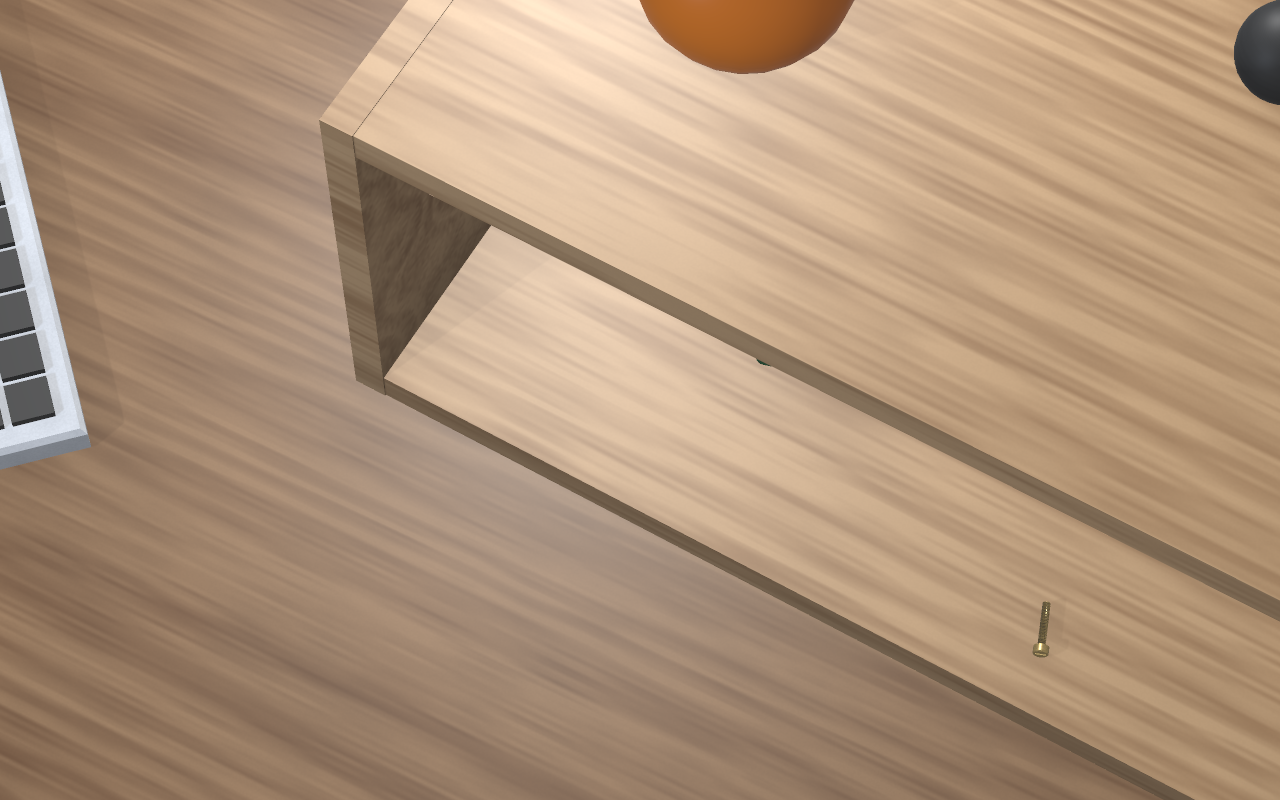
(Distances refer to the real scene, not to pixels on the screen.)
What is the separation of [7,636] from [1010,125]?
40.4 centimetres

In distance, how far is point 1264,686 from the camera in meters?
1.18

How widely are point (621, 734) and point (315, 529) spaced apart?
0.453 feet

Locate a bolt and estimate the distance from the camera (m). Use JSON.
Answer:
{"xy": [1042, 637], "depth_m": 1.179}

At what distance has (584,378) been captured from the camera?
4.044 ft

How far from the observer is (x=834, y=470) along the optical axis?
1215 mm

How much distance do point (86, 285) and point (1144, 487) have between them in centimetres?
44.2

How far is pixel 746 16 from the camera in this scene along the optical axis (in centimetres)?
105.1

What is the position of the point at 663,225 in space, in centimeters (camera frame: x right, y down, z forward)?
(0.8, -5.6, 107.3)

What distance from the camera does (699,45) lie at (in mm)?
1065

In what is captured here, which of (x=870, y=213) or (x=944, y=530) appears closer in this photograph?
(x=870, y=213)

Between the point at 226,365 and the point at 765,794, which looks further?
the point at 226,365

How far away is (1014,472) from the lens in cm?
103.4

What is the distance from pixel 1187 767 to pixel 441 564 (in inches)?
10.87

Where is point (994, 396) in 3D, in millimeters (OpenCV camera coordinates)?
(111, -1, 1043)

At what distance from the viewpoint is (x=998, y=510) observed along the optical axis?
3.962ft

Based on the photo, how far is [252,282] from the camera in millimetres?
1266

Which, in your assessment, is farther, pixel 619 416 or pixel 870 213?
pixel 619 416
